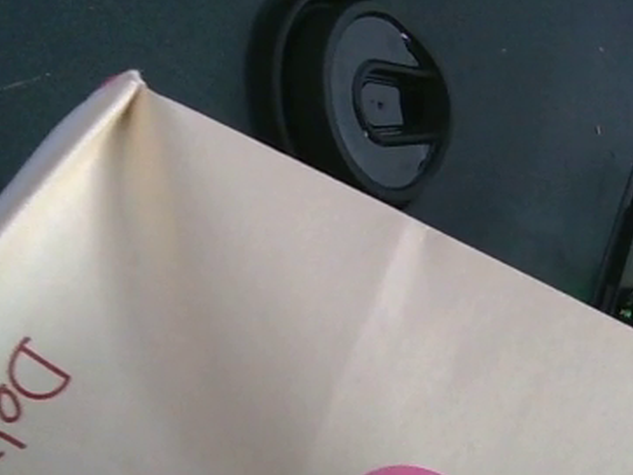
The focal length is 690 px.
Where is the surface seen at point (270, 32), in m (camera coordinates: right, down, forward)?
(-0.015, -0.067, 0.237)

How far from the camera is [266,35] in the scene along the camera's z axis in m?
0.236

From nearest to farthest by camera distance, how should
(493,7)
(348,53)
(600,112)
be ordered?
(348,53) < (493,7) < (600,112)

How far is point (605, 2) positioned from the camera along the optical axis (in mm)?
469

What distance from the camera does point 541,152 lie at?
1.251 feet

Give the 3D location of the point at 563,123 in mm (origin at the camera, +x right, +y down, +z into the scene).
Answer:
(148, -68, 405)

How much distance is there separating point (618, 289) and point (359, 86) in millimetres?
281

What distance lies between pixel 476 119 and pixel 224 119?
0.154 m

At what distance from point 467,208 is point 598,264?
165 mm

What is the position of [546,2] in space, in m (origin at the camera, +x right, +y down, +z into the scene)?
(0.132, -0.135, 0.397)

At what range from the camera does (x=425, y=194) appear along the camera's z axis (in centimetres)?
29.6

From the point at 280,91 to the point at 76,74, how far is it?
0.213 ft

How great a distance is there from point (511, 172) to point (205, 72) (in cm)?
19.2

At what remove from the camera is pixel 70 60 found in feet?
0.611

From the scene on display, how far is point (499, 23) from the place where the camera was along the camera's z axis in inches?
13.88

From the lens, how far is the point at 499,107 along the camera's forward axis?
1.142ft

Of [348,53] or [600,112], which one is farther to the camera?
[600,112]

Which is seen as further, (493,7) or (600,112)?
(600,112)

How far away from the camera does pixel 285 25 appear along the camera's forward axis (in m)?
0.232

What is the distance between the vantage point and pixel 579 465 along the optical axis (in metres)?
0.117

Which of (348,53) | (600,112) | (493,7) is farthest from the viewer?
(600,112)

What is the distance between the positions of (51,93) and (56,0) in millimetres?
24
